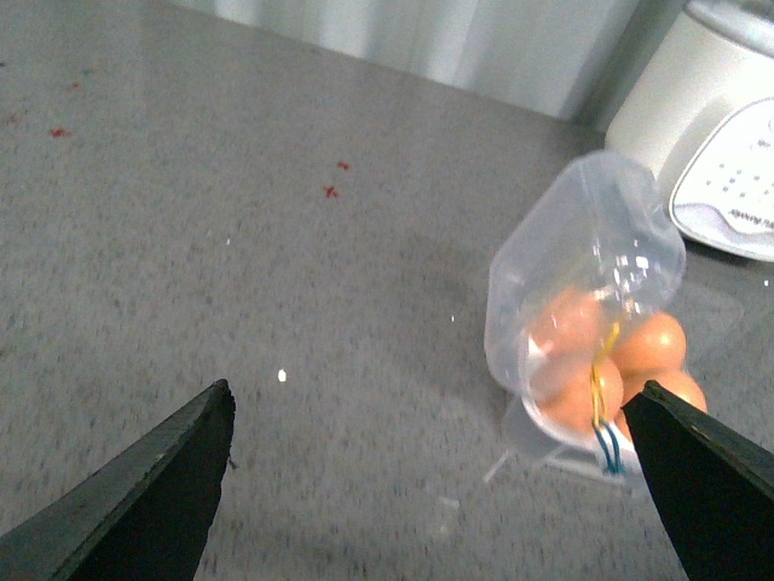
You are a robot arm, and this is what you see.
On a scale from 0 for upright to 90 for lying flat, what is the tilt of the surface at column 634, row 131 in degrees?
1 deg.
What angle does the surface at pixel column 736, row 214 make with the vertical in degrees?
1 deg.
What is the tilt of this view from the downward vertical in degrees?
49 deg.
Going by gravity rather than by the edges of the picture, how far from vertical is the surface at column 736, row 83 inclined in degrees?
8 deg.
